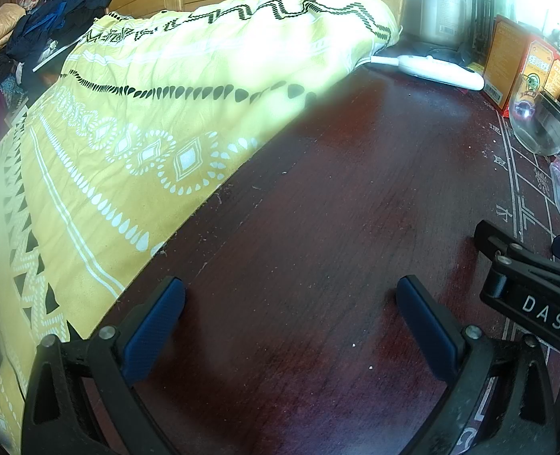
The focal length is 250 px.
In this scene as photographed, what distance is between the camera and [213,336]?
0.105m

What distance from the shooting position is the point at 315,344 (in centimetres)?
10.3

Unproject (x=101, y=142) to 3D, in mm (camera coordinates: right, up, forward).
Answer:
(-303, 138, 319)

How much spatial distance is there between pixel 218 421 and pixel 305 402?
0.039 m

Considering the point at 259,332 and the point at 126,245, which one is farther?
the point at 126,245

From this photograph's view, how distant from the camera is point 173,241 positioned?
133 mm

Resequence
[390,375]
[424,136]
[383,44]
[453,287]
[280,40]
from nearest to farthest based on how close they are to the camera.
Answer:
[390,375] → [453,287] → [424,136] → [280,40] → [383,44]

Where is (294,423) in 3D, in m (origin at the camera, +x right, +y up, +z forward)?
(0.005, -0.085, 0.082)

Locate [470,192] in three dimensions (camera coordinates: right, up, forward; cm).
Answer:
(14.8, 2.6, 15.0)

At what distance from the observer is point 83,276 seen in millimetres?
186

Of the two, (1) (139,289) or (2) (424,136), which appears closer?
(1) (139,289)

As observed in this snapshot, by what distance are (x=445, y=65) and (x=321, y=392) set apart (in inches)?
14.49

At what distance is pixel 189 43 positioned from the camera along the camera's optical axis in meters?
0.288

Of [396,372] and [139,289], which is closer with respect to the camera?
[396,372]

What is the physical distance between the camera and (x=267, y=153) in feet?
0.554

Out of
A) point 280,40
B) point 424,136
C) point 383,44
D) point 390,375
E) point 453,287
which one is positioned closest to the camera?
point 390,375

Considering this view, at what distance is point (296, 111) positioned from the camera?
199 millimetres

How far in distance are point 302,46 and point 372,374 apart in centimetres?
30.7

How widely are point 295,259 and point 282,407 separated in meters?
0.074

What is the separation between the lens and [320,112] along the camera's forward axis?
0.647 feet

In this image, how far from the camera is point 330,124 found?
18.7 centimetres

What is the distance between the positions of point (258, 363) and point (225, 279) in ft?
0.148

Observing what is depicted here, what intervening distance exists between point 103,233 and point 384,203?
0.860 feet
